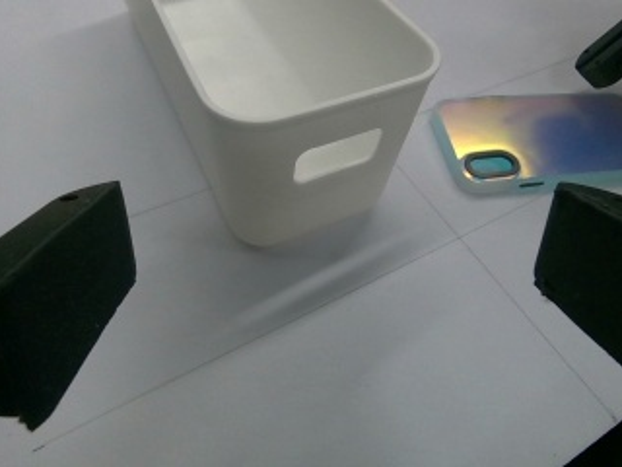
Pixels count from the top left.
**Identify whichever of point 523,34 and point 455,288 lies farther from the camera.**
Point 523,34 is further away.

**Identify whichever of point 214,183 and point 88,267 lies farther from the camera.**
Point 214,183 is further away.

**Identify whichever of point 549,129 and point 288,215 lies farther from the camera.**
Point 549,129 is further away.

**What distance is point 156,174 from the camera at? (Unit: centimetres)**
Maybe 24.6 cm.

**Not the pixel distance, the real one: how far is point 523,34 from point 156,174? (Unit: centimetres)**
About 32.0 cm.

